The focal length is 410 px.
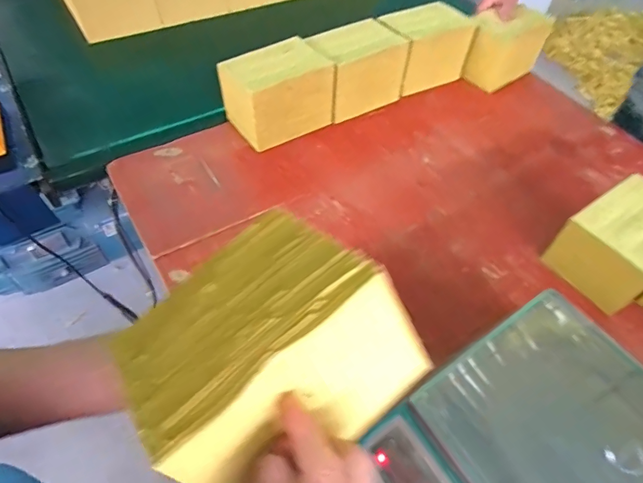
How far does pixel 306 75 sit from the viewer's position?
66.0 cm

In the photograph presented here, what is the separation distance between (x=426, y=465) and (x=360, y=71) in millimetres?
620

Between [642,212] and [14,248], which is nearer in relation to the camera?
[642,212]

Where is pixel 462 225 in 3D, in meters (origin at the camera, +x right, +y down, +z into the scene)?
(0.223, -0.026, 0.647)

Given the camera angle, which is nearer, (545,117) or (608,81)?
(545,117)

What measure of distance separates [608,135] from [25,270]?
1.438m

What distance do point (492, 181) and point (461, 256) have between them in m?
0.184

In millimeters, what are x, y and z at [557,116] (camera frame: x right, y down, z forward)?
(479, -253, 828)

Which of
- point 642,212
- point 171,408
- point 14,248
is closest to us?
point 171,408

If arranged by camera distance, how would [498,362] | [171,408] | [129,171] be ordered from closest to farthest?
[171,408] < [498,362] < [129,171]

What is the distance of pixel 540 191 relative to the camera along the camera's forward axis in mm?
712

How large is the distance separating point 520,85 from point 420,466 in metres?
0.838

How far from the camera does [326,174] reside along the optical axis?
0.694m

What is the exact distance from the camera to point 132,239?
4.168 feet

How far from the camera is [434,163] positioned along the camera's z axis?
71.9 cm

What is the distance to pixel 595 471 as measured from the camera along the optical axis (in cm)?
37.2

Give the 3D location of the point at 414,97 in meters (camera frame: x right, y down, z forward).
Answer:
(0.190, -0.295, 0.835)

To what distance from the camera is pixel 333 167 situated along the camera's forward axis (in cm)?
70.1

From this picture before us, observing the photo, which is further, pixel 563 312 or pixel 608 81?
pixel 608 81

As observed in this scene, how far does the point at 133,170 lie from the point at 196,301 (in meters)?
0.498

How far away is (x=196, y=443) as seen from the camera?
0.773 feet

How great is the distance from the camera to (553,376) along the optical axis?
415 mm

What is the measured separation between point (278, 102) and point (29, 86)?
0.468 m
